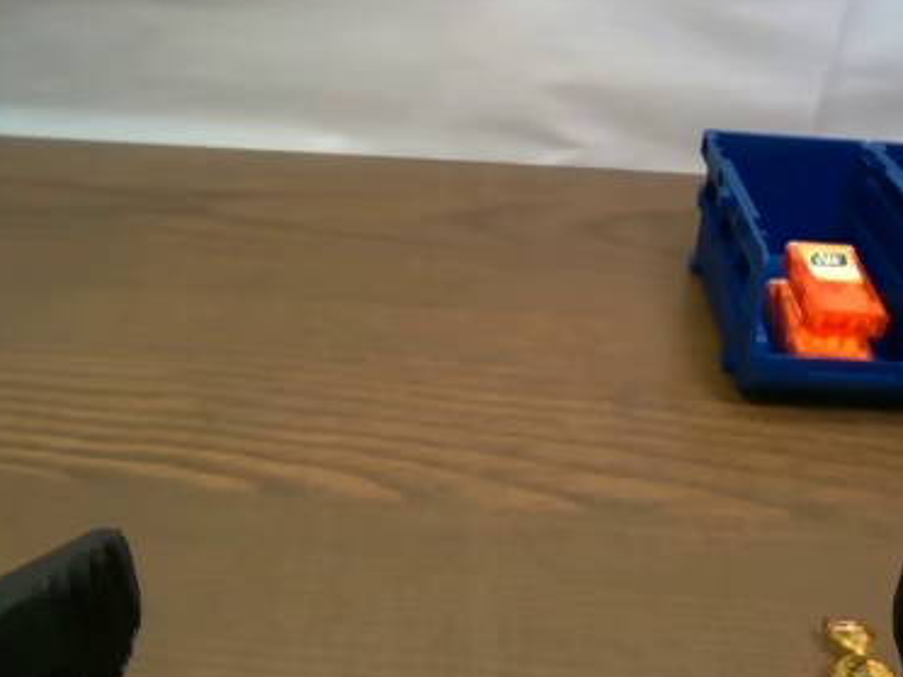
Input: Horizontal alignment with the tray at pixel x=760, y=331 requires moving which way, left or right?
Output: right
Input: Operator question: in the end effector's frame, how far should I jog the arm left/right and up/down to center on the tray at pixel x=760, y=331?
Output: 11.4 cm to the right, 10.4 cm down
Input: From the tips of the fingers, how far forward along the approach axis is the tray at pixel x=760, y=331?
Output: 25.6 cm
